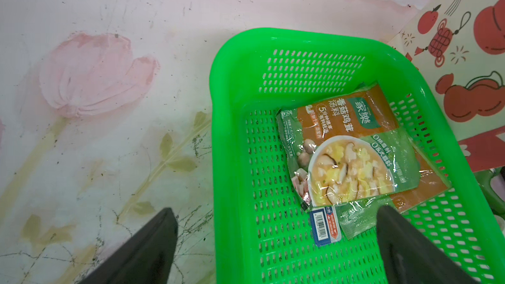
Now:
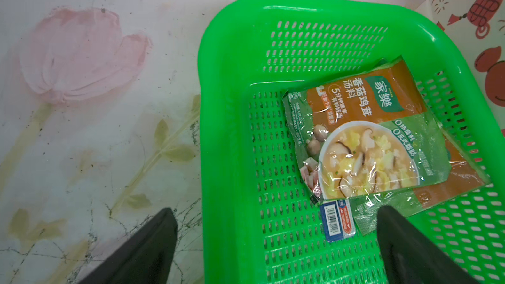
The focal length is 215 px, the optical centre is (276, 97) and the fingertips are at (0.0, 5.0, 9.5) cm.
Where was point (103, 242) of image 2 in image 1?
[109, 246]
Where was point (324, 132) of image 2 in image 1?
[313, 145]
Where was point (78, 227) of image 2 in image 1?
[87, 232]
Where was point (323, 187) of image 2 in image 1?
[312, 195]
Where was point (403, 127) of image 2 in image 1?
[380, 141]
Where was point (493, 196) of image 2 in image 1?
[455, 199]
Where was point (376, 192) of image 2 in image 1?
[359, 198]
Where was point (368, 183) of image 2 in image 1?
[351, 191]
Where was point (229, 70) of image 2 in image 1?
[232, 89]
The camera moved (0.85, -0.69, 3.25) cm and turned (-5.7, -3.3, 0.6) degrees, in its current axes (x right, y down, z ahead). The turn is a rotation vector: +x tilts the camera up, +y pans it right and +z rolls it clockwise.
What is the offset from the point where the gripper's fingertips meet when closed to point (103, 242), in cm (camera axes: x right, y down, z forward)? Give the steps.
Same point in image 1: (109, 246)
Lens distortion: small
With the camera's turn undone = (109, 246) rotated by (5.7, 3.3, -0.6) degrees = (138, 213)
Disparity in x = 138 − 103 = 35 px
Pixels from centre = 138 − 276 = -138 px
Depth = (focal length × move right − pixels from centre × move ahead) / disparity = (215 × 0.85 − (-138) × 3.25) / 35 = (182.75 − (-448.5)) / 35 = 631.25 / 35 = 18.0 cm
Right of the camera ≈ -14.5 cm
Down from the camera ≈ 11.4 cm
From the fingertips = (right, down, depth) − fingertips = (-14.5, 11.4, 18.0) − (0.0, 5.0, 9.5) = (-14.5, 6.4, 8.5) cm
Between the fingers? no
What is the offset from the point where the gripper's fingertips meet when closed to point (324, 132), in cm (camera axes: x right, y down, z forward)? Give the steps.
Same point in image 1: (313, 145)
Lens distortion: small
With the camera's turn undone = (313, 145) rotated by (5.7, 3.3, -0.6) degrees = (326, 123)
Disparity in y = 123 − 132 = -9 px, too small to triangulate
Depth by eye ≈ 23.3 cm
Right of the camera ≈ 5.2 cm
Down from the camera ≈ 3.6 cm
From the fingertips = (right, down, depth) − fingertips = (5.2, 3.6, 23.3) − (0.0, 5.0, 9.5) = (5.2, -1.4, 13.8) cm
Between the fingers? no
